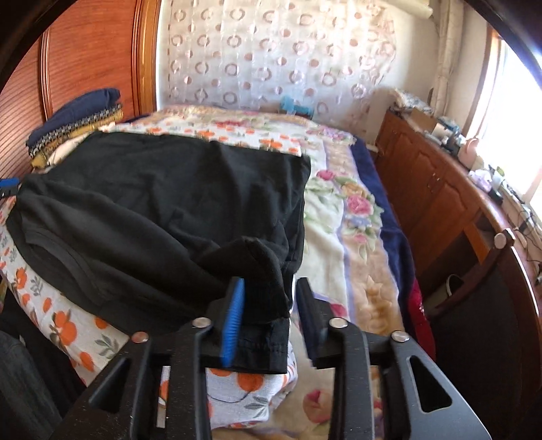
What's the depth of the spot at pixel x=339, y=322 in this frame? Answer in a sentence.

The camera is 7.6 centimeters from the spot at pixel x=339, y=322.

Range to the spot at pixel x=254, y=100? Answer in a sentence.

Its depth is about 177.1 centimeters.

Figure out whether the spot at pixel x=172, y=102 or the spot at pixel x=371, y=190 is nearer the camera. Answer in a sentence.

The spot at pixel x=371, y=190 is in front.

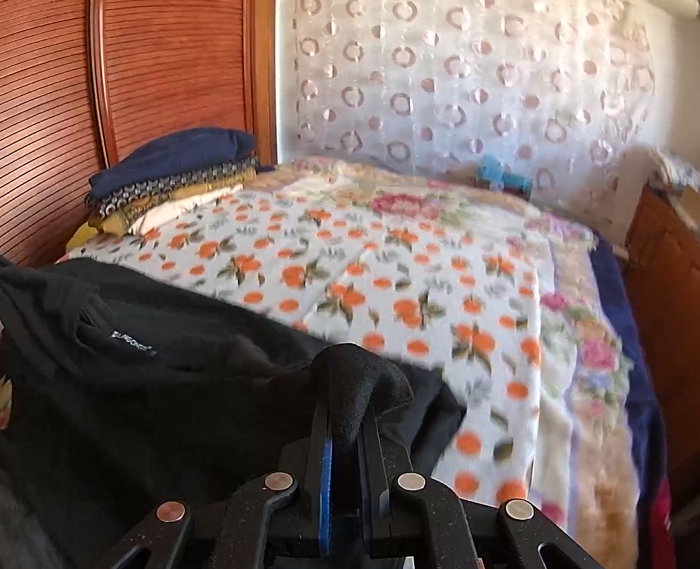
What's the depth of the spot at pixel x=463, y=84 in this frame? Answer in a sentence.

The camera is 174.8 centimeters from the spot at pixel x=463, y=84.

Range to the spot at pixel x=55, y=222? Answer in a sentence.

Its depth is about 71.4 centimeters.

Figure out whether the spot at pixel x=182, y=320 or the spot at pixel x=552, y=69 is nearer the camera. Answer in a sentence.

The spot at pixel x=182, y=320 is in front.

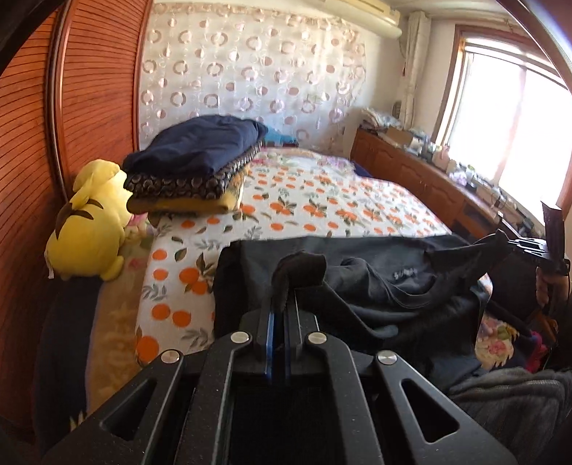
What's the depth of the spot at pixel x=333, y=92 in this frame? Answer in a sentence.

The camera is 187.7 centimeters from the spot at pixel x=333, y=92.

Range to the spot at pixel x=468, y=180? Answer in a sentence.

Its depth is about 129.2 centimeters.

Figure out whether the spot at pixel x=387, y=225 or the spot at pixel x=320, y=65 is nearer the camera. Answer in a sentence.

The spot at pixel x=387, y=225 is in front.

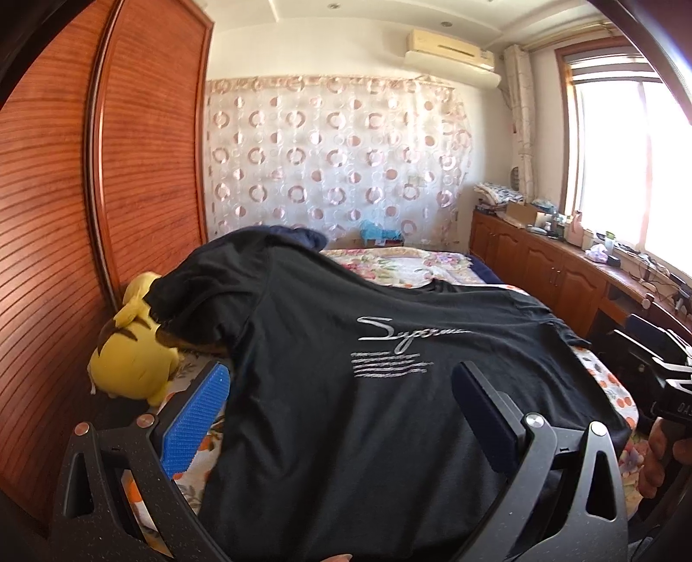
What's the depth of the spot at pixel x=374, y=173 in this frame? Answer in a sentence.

The camera is 195.1 centimeters from the spot at pixel x=374, y=173.

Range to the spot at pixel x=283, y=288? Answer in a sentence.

Its depth is about 34.9 centimeters.

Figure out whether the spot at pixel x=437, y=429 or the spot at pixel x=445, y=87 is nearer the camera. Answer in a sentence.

The spot at pixel x=437, y=429 is in front.

